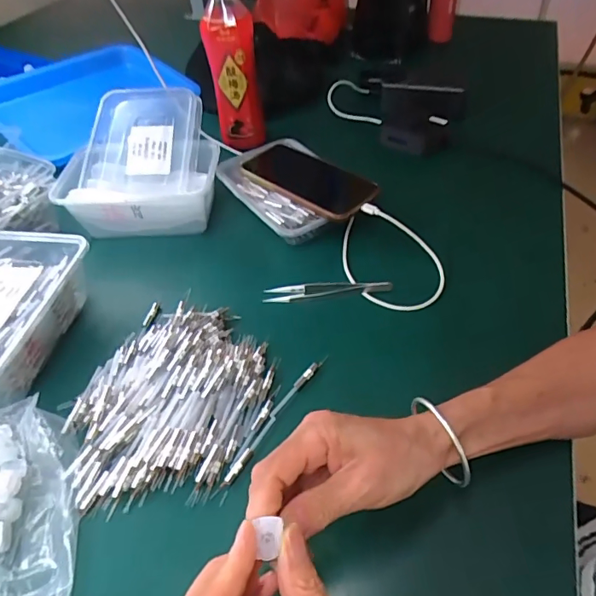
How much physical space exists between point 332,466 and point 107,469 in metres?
0.184

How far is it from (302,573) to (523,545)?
0.606 feet

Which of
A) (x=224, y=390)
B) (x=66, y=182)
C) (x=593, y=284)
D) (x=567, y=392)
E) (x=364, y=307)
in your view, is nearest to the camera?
(x=567, y=392)

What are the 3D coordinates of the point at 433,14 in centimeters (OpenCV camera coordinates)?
(26.7, -55.8, 91.0)

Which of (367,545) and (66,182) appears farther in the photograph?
(66,182)

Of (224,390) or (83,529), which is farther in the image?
(224,390)

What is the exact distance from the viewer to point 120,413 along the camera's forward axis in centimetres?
39.5

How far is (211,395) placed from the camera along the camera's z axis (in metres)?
0.394

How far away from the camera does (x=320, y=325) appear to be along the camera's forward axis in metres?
0.461

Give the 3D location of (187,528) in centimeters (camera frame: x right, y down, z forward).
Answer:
(-7.7, 16.1, 35.6)

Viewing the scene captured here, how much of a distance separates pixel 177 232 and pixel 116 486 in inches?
11.76

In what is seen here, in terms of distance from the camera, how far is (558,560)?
32.4 centimetres

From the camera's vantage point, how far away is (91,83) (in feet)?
2.712

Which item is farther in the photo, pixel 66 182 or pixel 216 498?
pixel 66 182

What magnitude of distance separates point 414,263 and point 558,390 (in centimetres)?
20.1

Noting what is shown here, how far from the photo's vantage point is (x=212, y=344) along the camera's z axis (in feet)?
1.440

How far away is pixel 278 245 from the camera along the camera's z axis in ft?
1.842

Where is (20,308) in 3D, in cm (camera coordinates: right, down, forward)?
(-23.5, 0.8, 42.8)

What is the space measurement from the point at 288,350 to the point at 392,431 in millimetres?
164

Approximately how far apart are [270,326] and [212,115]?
47.8 cm

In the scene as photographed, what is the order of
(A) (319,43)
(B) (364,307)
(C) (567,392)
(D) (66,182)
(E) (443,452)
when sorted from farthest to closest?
(A) (319,43) → (D) (66,182) → (B) (364,307) → (C) (567,392) → (E) (443,452)

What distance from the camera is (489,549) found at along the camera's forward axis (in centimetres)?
33.8

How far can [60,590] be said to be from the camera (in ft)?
1.072
